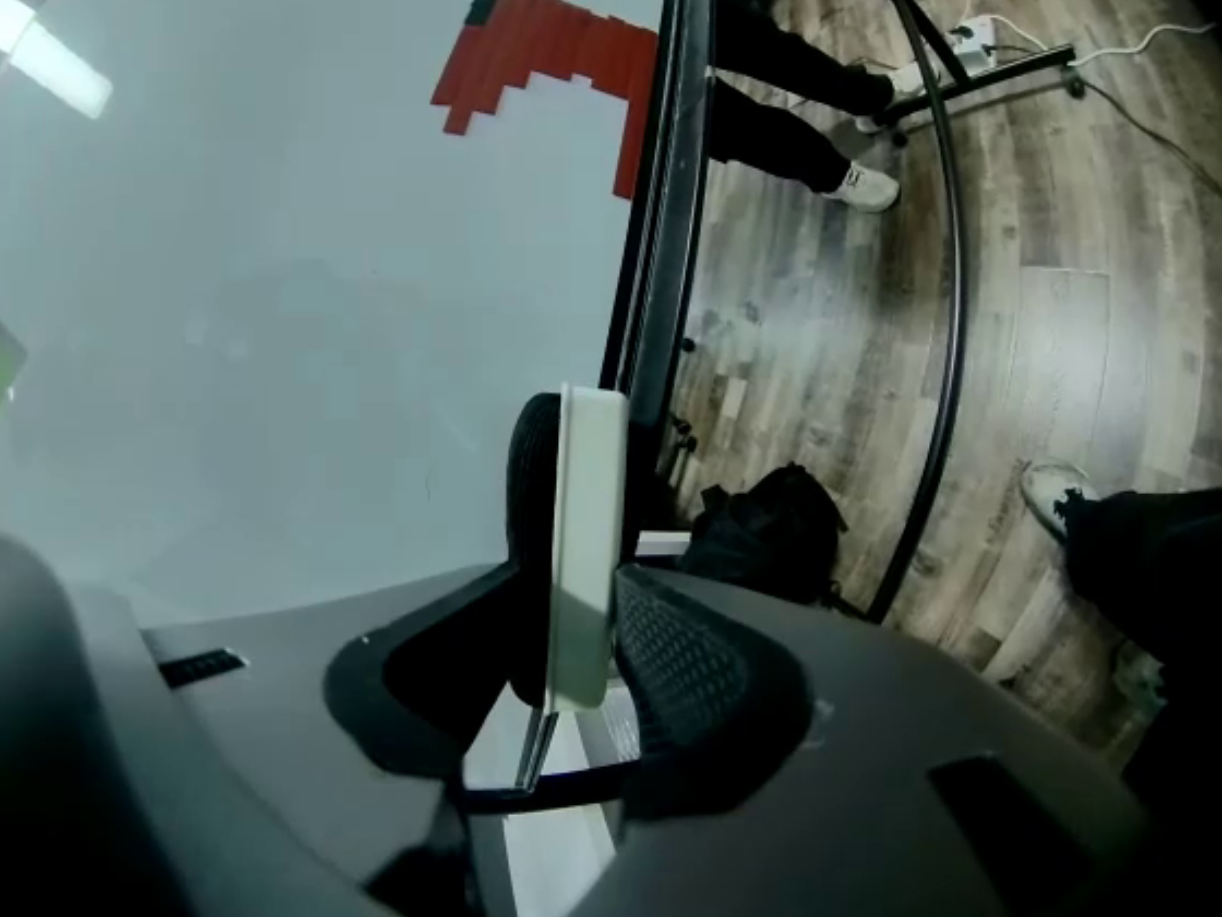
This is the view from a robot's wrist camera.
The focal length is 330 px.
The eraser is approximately 2 centimeters in width.
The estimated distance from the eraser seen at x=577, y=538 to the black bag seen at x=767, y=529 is 67 centimeters.
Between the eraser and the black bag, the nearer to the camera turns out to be the eraser.
